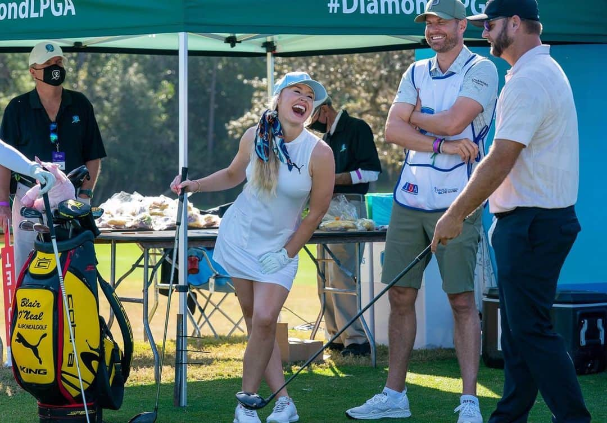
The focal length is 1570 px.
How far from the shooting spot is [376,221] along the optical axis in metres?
11.9

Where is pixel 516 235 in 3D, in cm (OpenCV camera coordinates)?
(88, 10, 650)

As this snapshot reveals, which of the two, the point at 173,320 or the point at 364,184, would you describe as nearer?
the point at 364,184

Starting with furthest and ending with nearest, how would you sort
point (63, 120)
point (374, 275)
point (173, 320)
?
point (173, 320) > point (374, 275) > point (63, 120)

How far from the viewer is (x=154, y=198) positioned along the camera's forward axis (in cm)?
1147

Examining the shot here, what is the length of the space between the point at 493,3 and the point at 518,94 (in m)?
0.48

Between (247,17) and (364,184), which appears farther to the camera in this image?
(364,184)

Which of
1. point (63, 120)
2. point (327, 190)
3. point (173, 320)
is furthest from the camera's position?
point (173, 320)

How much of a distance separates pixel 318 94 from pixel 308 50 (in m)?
5.44

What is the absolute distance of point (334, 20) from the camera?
8.28 m

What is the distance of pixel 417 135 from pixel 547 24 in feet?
4.85

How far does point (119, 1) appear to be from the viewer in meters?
8.04

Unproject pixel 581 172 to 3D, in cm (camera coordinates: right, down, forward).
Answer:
(206, -29, 1165)

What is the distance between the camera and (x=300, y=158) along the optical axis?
298 inches

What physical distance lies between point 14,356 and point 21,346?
0.06 meters

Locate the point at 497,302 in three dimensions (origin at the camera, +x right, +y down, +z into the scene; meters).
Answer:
(1.33, 0.62, 10.83)

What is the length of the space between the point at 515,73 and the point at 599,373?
14.1ft

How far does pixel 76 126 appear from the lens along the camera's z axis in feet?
33.5

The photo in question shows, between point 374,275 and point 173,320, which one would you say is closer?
point 374,275

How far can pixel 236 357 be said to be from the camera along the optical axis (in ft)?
38.6

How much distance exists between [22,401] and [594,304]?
12.4ft

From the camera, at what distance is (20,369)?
23.1 feet

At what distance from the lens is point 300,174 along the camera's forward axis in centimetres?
754
